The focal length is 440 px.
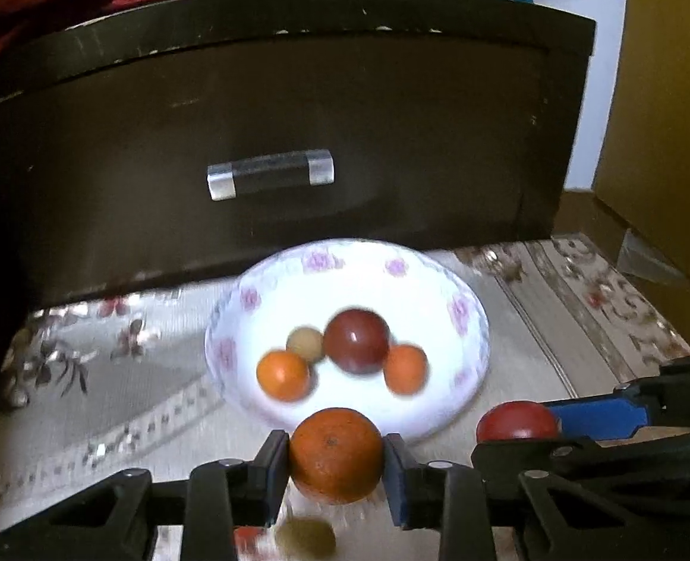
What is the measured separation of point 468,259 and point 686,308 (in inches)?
24.55

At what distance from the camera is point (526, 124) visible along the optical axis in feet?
1.107

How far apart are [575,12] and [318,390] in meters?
0.840

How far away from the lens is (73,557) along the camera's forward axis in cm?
5.1

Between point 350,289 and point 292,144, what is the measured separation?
11.8 cm

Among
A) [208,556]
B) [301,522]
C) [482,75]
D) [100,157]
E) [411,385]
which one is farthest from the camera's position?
[482,75]

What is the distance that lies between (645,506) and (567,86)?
1.140ft

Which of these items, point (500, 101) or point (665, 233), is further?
point (665, 233)

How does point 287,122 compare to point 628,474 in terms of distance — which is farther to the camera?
point 287,122

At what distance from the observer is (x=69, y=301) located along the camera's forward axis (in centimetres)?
33.7

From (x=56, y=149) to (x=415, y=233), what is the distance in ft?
0.987

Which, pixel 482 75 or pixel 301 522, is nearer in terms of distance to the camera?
pixel 301 522

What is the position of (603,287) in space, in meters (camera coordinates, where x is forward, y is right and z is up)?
(0.350, 0.232, 0.001)

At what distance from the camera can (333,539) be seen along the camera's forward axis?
7.64 inches

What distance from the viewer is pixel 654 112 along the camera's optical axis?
66.0 centimetres

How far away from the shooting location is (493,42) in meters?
0.288

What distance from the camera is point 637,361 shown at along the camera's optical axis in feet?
0.926

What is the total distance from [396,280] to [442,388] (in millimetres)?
101

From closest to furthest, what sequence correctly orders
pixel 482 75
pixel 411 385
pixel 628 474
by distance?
pixel 628 474
pixel 411 385
pixel 482 75

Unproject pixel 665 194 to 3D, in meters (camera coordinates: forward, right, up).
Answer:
(0.675, 0.610, 0.188)

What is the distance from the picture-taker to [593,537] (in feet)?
0.193

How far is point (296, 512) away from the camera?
0.210m

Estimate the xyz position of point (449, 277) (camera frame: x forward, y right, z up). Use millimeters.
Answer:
(312, 74, 3)
